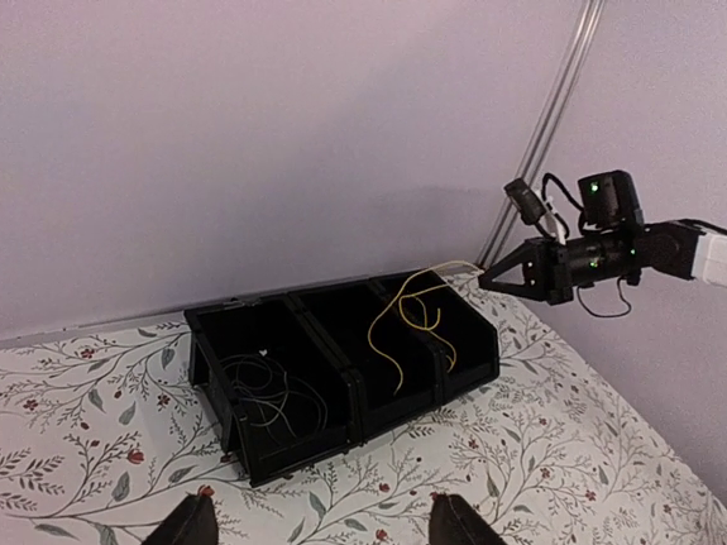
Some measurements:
- distance, fingertips to the black plastic three-compartment bin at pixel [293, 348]: 15.1 inches
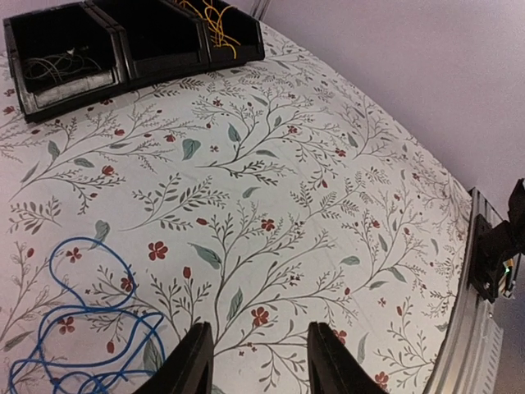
- distance, fingertips to the black tray at pixel [53, 30]: 17.1 inches
